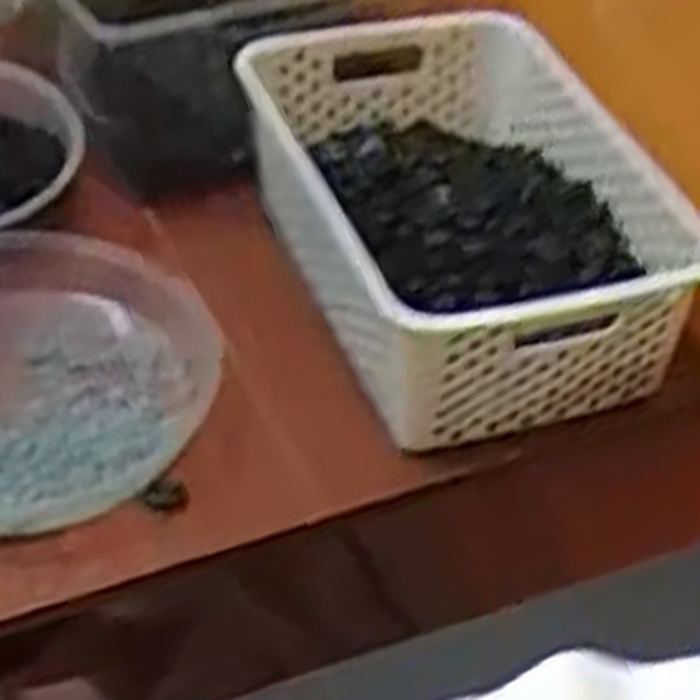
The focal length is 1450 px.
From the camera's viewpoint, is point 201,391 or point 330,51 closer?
point 201,391

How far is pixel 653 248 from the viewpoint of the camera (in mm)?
908

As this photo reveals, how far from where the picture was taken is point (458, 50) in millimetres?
1029

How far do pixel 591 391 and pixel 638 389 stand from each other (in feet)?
0.124

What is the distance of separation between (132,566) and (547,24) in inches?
19.96

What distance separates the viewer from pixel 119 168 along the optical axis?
107.7 cm

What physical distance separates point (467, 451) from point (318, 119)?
0.946 feet

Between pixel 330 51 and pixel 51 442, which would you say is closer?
pixel 51 442

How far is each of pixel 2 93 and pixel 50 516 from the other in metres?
0.472

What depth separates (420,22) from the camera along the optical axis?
3.390ft

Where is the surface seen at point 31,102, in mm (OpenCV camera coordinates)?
(-241, -188, 1152)

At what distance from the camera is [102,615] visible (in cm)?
108.4

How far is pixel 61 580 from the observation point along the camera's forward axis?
2.640 feet

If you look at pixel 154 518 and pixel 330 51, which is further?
pixel 330 51

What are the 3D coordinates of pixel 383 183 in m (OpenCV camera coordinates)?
(0.022, -0.106, 0.935)

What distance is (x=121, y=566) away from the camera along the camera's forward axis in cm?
80.6

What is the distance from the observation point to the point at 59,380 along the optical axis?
2.904 ft

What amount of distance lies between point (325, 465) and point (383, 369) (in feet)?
0.262

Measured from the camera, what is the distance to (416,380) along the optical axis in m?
0.811

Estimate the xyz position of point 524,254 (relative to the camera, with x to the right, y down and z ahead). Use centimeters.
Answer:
(10.7, -5.9, 89.0)

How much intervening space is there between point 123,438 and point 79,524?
0.221 ft
